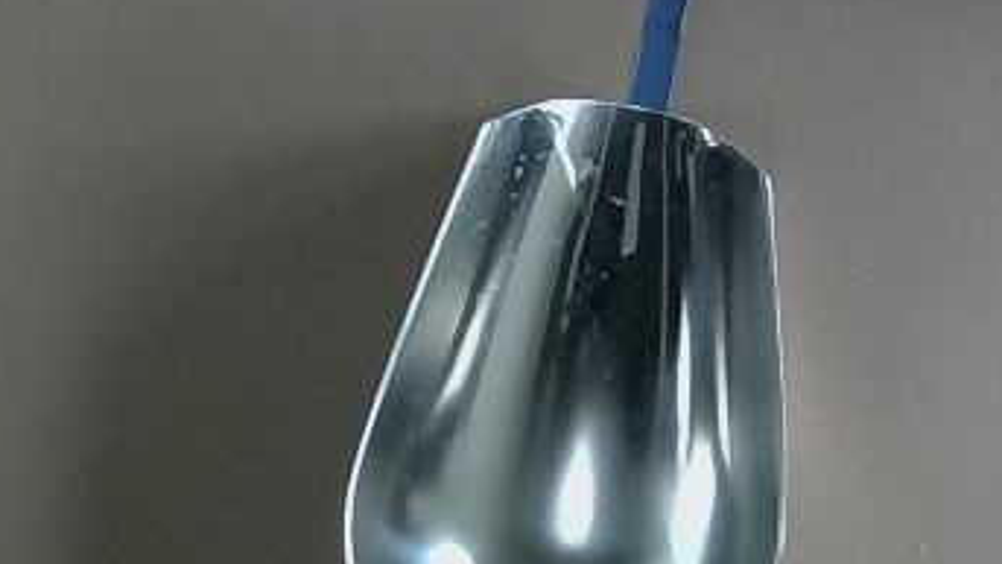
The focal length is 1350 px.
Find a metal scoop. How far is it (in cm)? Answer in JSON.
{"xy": [562, 512], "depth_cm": 31.4}
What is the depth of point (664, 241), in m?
0.324
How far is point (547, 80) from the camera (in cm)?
34.1
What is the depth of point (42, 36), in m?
0.337
